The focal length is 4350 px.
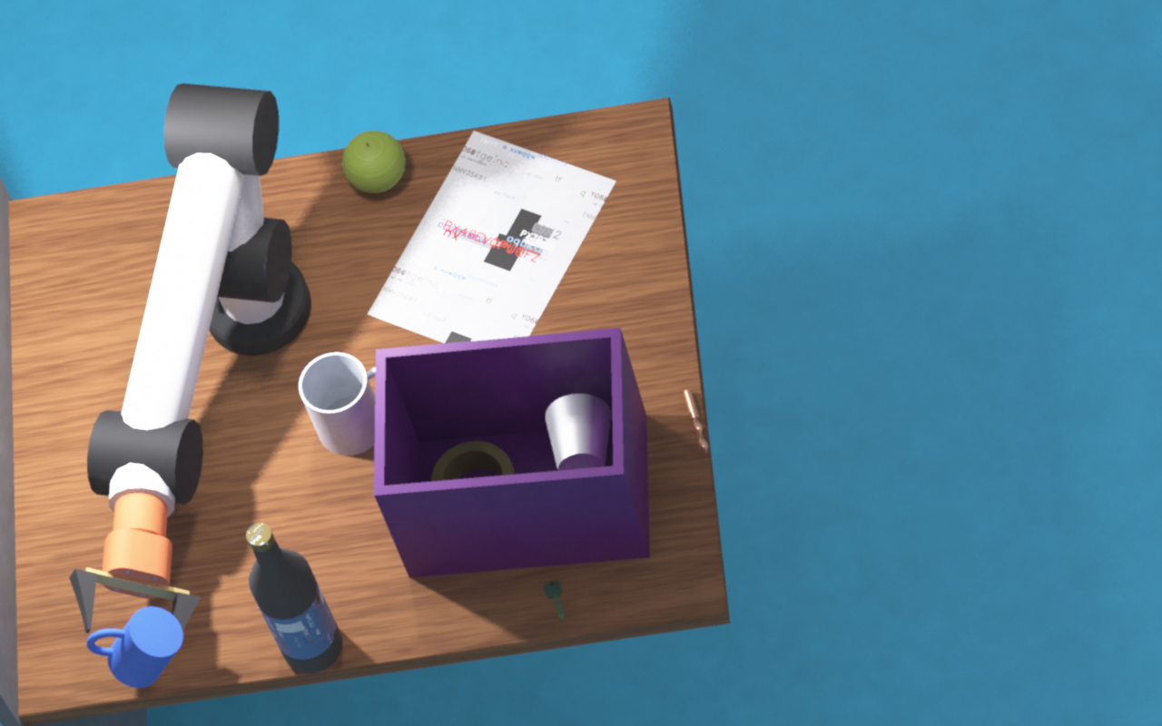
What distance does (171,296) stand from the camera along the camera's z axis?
532.9 cm

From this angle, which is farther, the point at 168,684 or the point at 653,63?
the point at 653,63

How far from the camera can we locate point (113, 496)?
531.6cm

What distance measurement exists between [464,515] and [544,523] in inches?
3.88

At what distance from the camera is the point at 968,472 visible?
239.98 inches

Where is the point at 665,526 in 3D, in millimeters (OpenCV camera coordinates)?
(104, 201, 5338)

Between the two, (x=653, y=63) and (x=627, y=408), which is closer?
(x=627, y=408)

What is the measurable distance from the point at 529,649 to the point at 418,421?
324mm

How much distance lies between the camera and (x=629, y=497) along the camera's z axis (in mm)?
5183

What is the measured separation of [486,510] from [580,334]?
24.1cm

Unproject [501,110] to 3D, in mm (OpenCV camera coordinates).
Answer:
(-119, -379, 6517)

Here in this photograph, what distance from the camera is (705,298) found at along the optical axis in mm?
6301

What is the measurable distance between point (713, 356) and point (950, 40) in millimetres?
624

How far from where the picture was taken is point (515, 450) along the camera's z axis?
5.42 metres

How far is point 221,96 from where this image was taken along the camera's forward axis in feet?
17.48

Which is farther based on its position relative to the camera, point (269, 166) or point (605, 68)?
point (605, 68)

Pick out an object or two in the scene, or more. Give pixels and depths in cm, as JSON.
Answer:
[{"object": "key", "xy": [555, 594], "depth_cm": 531.2}]

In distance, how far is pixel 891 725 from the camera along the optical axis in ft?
19.43
